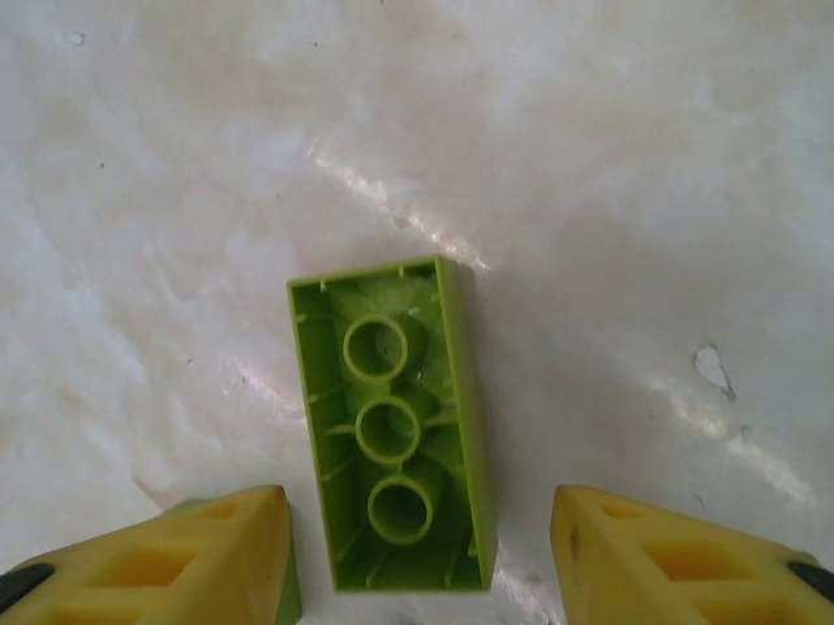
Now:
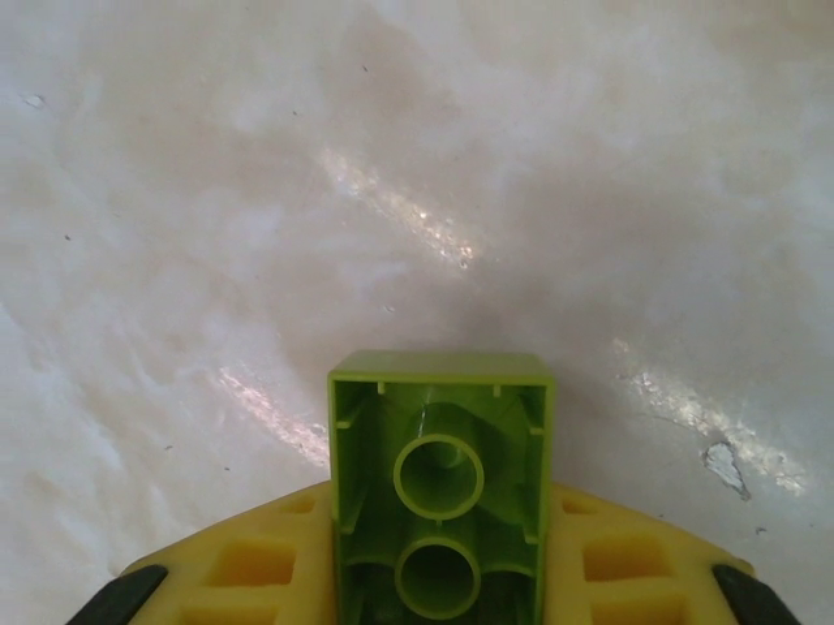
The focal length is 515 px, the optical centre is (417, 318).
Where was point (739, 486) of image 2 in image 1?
[725, 387]
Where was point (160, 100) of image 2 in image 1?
[192, 35]
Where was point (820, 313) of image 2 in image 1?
[804, 220]
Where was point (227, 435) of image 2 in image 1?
[245, 347]
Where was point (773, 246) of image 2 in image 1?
[760, 159]
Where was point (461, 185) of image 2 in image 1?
[469, 107]
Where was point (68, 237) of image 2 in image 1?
[102, 165]
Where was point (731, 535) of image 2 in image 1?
[718, 435]
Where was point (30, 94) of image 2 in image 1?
[71, 32]
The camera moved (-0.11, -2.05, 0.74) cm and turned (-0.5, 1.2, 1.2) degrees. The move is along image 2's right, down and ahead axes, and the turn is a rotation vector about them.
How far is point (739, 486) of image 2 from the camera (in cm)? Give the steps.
Match in image 1: (725, 387)
Lens distortion: small
Corrected for the turn = (725, 387) rotated by (0.5, -1.2, -1.2) degrees = (712, 375)
Parallax in y = 375 - 486 = -111 px
Pixels from centre = 375 - 318 = 57 px
Depth = (focal length · move down - pixels from centre · move ahead) / parallax = (515 · (-2.05) - 57 · 0.74) / (-111) = (-1055.75 - 42.18) / (-111) = -1097.93 / (-111) = 9.9 cm
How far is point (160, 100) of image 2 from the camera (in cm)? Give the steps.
Match in image 1: (192, 35)
Lens distortion: small
Corrected for the turn = (192, 35) rotated by (0.5, -1.2, -1.2) degrees = (172, 31)
Parallax in y = 31 - 100 = -69 px
Pixels from centre = 31 - 318 = -287 px
Depth = (focal length · move down - pixels from centre · move ahead) / parallax = (515 · (-2.05) - (-287) · 0.74) / (-69) = (-1055.75 - (-212.38)) / (-69) = -843.37 / (-69) = 12.2 cm
